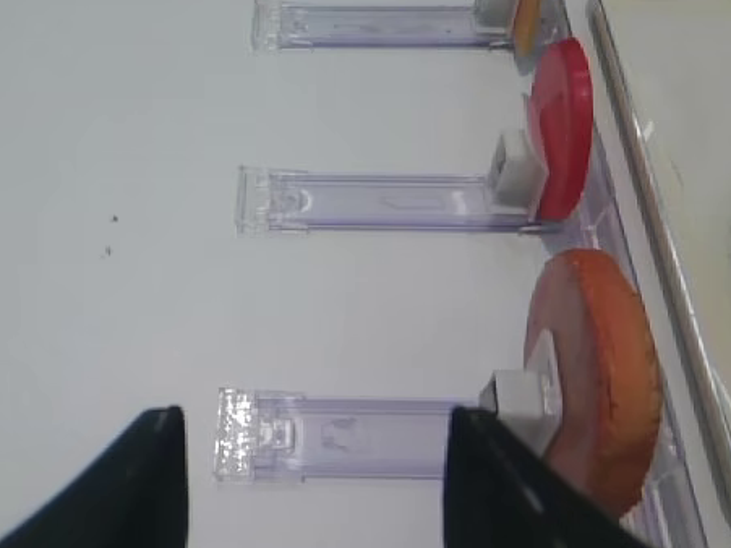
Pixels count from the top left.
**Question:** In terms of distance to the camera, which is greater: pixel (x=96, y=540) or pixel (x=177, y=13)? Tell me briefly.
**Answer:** Of pixel (x=96, y=540) and pixel (x=177, y=13), the one sitting further away is pixel (x=177, y=13).

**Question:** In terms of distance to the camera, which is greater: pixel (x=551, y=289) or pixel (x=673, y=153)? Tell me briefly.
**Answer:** Of pixel (x=551, y=289) and pixel (x=673, y=153), the one sitting further away is pixel (x=673, y=153).

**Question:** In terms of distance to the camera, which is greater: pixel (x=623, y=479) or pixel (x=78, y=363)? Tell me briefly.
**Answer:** Of pixel (x=623, y=479) and pixel (x=78, y=363), the one sitting further away is pixel (x=78, y=363).

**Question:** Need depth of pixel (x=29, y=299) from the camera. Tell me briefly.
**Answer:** The z-distance from the camera to pixel (x=29, y=299) is 14.7in.

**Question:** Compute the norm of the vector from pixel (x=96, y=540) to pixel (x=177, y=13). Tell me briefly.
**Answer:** Pixel (x=96, y=540) and pixel (x=177, y=13) sit about 18.3in from each other.

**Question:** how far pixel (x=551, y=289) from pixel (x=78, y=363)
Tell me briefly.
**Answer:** In the real scene, pixel (x=551, y=289) and pixel (x=78, y=363) are separated by 8.3in, point to point.

